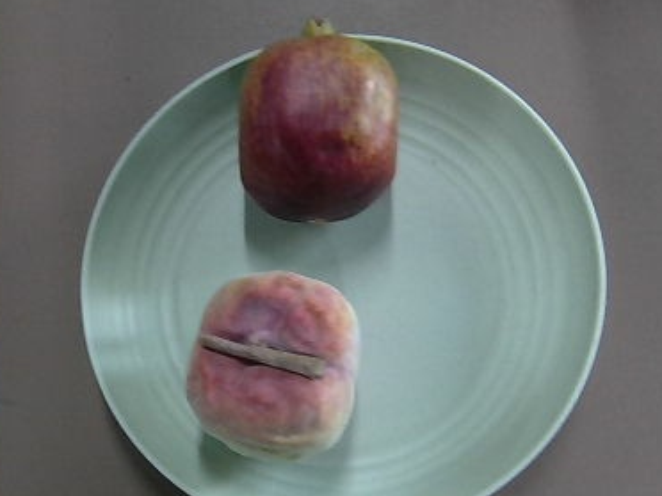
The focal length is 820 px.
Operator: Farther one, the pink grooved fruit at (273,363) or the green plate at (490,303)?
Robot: The green plate
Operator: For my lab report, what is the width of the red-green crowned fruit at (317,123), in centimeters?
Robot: 6.6 centimeters
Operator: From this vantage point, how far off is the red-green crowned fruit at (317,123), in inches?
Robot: 12.8 inches
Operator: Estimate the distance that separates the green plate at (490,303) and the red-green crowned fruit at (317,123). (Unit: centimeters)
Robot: 11.7 centimeters
